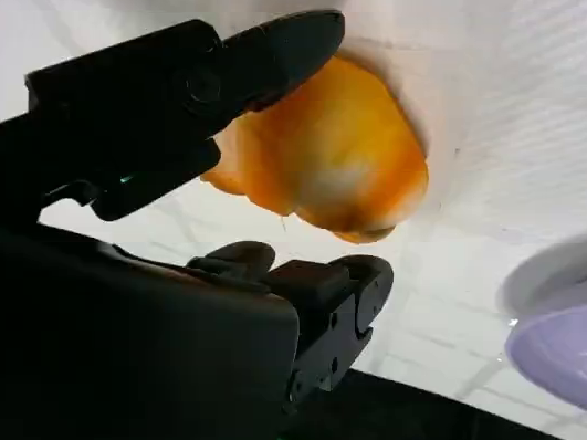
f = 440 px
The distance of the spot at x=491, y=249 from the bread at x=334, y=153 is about 4.3 inches.
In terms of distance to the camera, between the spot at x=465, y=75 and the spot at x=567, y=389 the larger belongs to the spot at x=567, y=389.
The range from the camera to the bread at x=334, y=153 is 5.5 inches.
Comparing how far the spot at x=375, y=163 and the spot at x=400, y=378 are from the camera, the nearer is the spot at x=375, y=163.
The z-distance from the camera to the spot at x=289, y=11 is 5.4 inches.
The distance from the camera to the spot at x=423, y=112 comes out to 6.0 inches.
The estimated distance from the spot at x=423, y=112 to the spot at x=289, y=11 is 2.3 inches.
